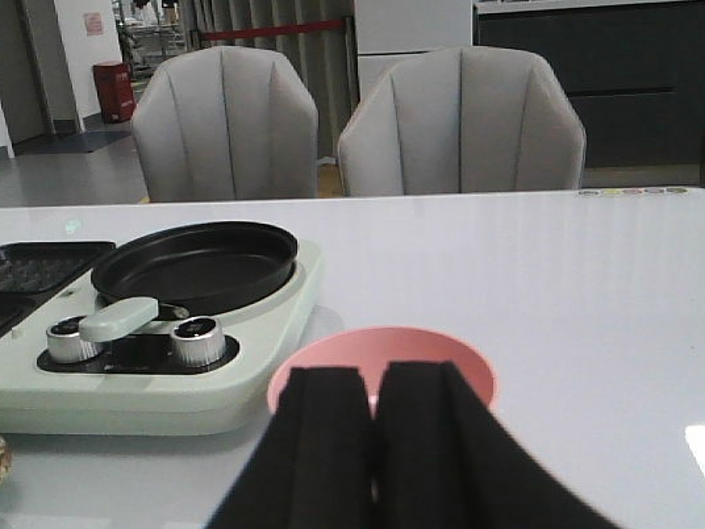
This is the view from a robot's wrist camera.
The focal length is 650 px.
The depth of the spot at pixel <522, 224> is 771 mm.
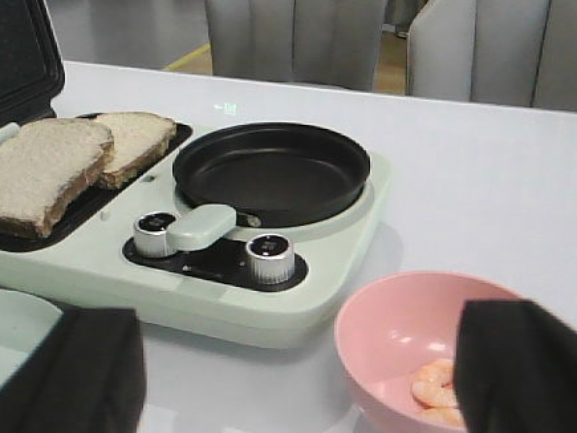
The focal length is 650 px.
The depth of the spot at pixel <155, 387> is 433 mm.
